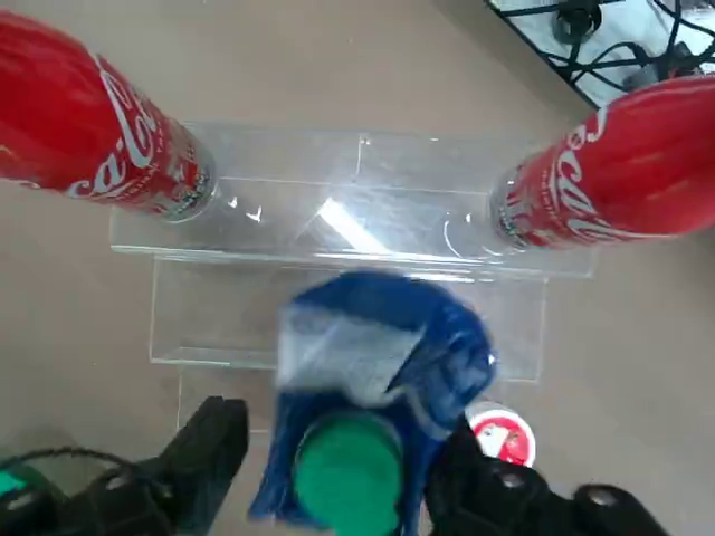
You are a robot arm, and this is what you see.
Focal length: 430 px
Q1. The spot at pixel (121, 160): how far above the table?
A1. approximately 251 mm

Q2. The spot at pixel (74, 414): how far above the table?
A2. approximately 0 mm

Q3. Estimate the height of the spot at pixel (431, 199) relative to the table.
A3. approximately 155 mm

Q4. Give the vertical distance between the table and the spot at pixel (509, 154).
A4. approximately 156 mm

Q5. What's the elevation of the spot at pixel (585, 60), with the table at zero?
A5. approximately 0 mm

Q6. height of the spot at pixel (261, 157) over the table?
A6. approximately 158 mm

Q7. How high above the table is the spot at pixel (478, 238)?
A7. approximately 154 mm

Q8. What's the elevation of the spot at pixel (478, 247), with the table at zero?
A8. approximately 153 mm

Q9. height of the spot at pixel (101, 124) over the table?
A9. approximately 265 mm

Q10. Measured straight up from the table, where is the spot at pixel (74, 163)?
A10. approximately 267 mm

